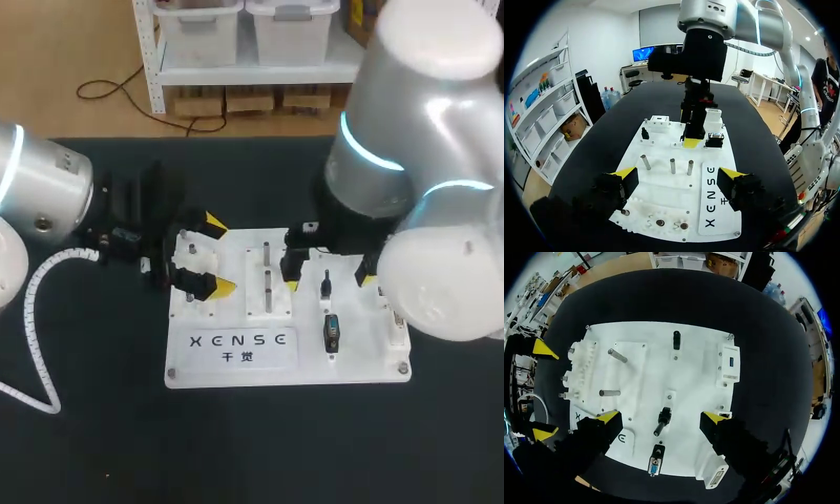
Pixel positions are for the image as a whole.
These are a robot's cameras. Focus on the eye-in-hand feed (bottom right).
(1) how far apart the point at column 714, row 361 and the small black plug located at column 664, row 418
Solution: 10.6 centimetres
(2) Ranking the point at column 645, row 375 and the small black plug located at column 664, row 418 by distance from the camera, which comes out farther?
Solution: The point at column 645, row 375
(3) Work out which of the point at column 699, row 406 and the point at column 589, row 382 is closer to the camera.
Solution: The point at column 699, row 406
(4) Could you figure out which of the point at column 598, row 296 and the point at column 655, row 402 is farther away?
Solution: The point at column 598, row 296
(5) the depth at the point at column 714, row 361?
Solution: 15.2 centimetres
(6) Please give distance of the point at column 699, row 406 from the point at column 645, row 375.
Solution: 8.9 centimetres
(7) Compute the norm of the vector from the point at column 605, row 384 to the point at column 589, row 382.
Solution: 4.2 centimetres
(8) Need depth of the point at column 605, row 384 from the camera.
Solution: 16.2 centimetres
